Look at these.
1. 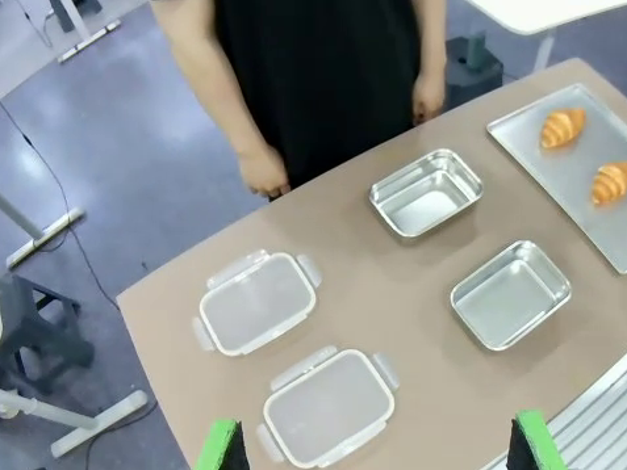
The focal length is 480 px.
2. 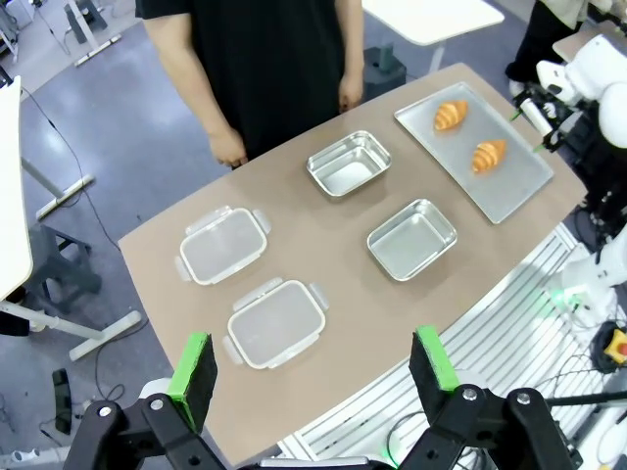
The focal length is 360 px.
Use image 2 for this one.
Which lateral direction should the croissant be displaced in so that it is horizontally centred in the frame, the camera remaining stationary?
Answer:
left
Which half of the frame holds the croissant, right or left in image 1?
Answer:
right
